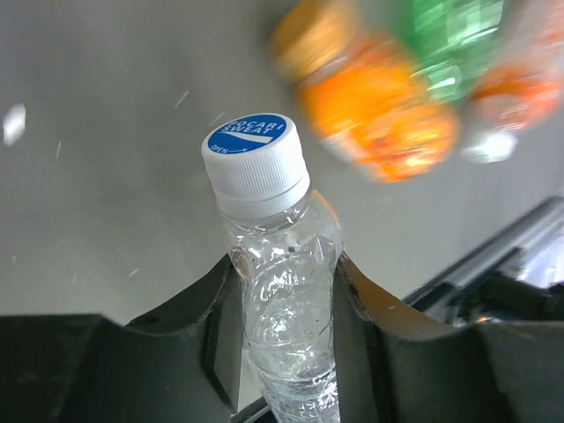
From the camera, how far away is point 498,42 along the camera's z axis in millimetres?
333

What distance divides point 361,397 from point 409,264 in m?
0.29

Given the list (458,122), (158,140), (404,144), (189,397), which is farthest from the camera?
(458,122)

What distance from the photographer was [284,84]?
20.1 cm

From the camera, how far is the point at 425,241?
0.35m

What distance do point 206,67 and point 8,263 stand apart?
0.411 ft

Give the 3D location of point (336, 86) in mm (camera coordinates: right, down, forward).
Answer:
(26, -65, 177)

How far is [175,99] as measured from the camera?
167mm

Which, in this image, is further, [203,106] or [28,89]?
[203,106]

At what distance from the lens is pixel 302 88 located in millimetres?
192

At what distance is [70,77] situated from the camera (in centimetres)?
13.9

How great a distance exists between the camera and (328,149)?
0.777 ft

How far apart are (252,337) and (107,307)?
87mm

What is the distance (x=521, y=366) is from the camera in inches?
1.20

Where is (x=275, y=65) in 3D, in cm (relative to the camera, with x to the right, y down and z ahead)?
(-0.6, -8.3, 19.4)

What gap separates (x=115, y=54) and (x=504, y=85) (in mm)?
309

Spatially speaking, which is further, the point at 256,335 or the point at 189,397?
the point at 256,335

